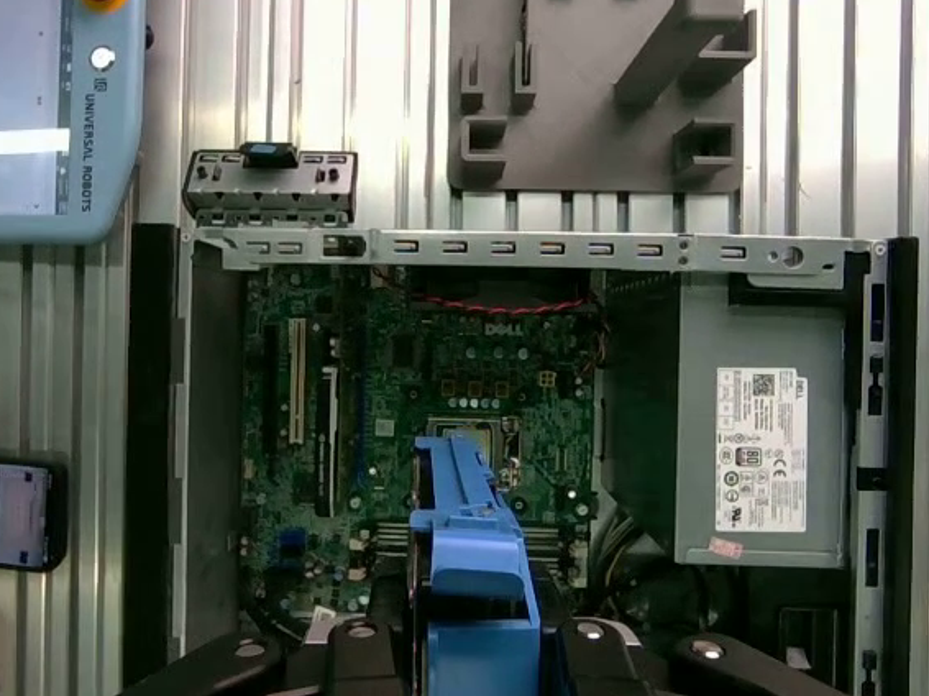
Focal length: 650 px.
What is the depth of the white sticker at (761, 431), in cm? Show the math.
True size ≈ 7.7 cm
Edges: (761, 368), (761, 531)
Size in the image = 531 - 368 = 163 px
Depth = focal length × true size / size in the image = 650 × 7.7 / 163 = 30.7 cm
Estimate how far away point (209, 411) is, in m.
0.35
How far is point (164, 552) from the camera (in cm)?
30.0
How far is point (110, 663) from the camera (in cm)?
47.9
